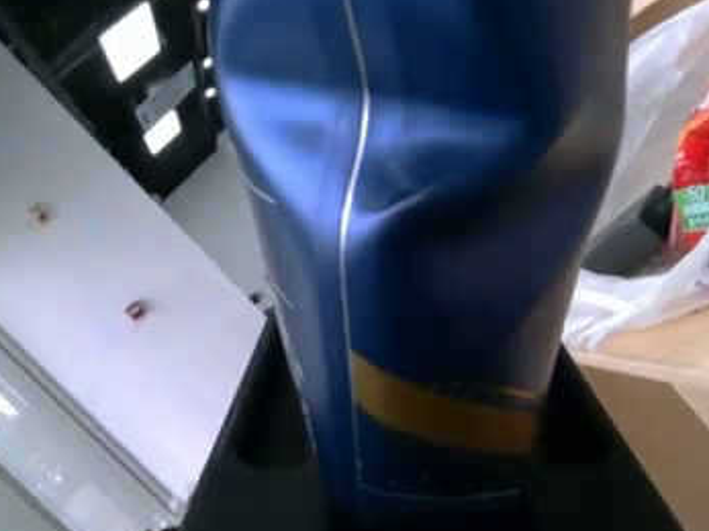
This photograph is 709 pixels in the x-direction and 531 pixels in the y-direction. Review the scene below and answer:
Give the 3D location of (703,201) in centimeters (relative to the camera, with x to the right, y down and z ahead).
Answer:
(26.5, -4.8, 50.8)

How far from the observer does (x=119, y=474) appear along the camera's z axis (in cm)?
349.1

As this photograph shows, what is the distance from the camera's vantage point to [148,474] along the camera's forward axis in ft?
11.84

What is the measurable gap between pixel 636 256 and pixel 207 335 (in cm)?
333.5

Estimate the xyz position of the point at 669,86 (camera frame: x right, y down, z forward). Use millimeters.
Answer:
(302, -171, 647)

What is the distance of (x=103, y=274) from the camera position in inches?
144.94

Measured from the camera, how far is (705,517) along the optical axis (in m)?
1.28

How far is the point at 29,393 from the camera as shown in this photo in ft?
11.31

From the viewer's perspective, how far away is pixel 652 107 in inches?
26.05

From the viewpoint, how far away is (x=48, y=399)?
3506mm

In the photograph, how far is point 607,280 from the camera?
568 mm

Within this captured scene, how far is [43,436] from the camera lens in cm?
330.1

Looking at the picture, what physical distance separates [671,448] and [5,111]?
12.038 feet

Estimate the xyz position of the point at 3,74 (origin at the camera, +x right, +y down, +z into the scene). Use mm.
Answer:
(-1923, -1043, 3662)

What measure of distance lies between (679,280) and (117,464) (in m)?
3.57

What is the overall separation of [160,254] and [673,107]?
3.39 m

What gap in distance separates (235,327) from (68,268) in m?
0.97
